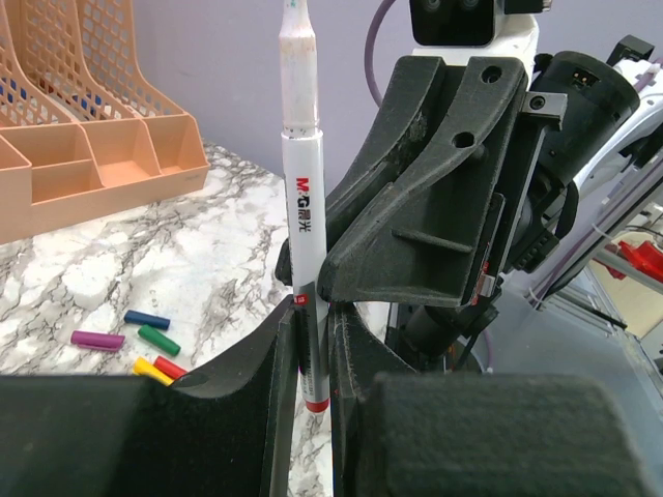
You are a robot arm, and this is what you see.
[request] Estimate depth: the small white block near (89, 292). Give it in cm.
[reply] About 40.0 centimeters
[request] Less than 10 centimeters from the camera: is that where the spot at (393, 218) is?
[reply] No
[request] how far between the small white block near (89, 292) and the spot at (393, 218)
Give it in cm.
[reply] About 37.9 centimeters
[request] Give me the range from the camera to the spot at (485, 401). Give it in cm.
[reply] About 3.4 centimeters
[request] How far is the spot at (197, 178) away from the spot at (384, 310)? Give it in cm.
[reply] About 33.0 centimeters
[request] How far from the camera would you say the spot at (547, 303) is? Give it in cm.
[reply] About 81.7 centimeters
